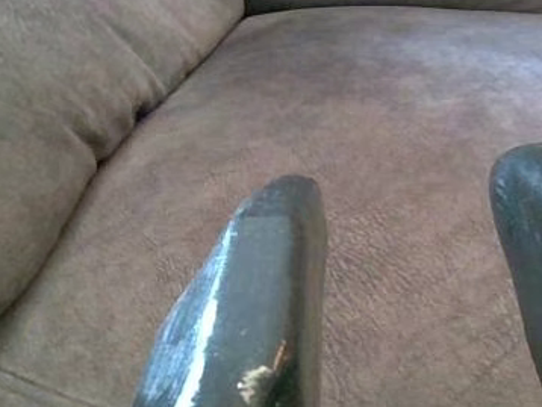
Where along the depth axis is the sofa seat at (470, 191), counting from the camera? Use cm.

Roughly 29.0 cm

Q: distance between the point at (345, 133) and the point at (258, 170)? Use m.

Roughly 0.056 m

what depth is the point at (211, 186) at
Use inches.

Roughly 12.3 in

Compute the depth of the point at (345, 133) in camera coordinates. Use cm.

Roughly 33.6 cm

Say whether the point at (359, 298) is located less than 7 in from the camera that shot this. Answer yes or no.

No

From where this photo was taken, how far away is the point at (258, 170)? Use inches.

Roughly 12.5 in

